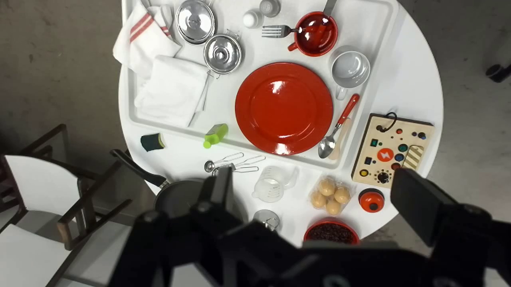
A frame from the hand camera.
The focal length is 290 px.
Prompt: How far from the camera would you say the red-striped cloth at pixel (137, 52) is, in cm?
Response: 75.1 centimetres

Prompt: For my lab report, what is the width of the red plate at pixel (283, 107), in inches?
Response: 10.2 inches

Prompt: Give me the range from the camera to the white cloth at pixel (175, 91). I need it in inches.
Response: 31.2 inches

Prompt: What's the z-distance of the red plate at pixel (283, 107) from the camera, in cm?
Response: 77.6 centimetres

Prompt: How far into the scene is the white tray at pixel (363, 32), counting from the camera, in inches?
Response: 26.0 inches

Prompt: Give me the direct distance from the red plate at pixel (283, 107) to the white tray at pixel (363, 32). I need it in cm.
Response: 25.8 centimetres

